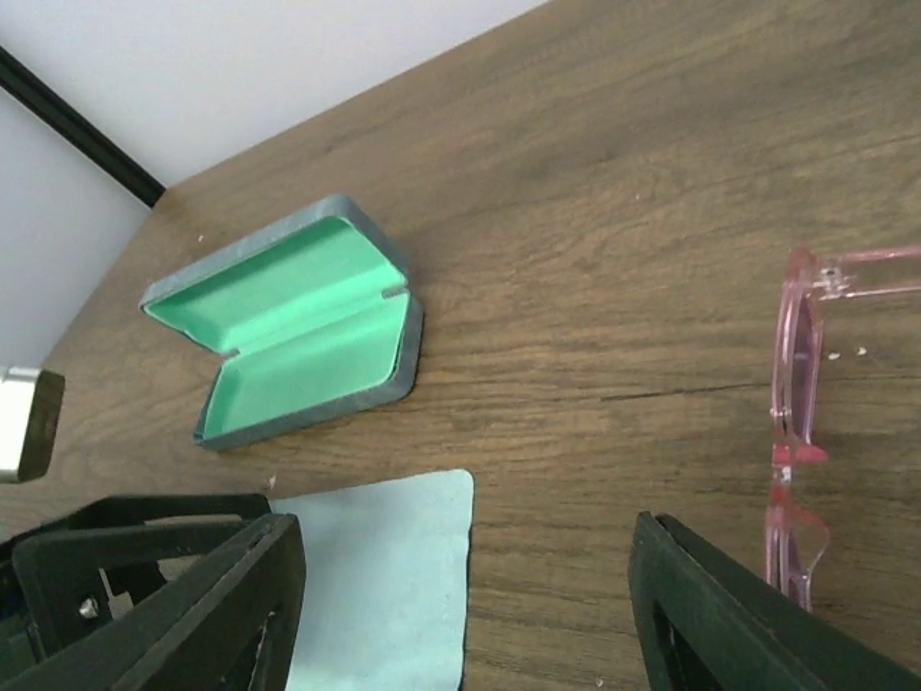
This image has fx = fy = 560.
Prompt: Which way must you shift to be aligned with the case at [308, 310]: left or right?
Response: Left, no doubt.

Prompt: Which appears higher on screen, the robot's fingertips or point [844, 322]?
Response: In the image, point [844, 322] appears higher than the robot's fingertips.

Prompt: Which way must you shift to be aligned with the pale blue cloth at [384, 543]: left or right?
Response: Left, no doubt.

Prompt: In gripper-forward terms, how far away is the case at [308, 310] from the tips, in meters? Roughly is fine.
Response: 0.25 meters.

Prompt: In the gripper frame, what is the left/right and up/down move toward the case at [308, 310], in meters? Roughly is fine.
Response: Shift 0.10 meters left and 0.06 meters down.

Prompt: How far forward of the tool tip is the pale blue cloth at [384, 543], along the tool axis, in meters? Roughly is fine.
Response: 0.12 meters from the fingertips.

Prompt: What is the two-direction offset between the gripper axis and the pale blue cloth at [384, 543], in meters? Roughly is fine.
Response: Go 0.04 meters left and 0.11 meters down.

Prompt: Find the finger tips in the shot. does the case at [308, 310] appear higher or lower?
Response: The case at [308, 310] is higher in the shot.

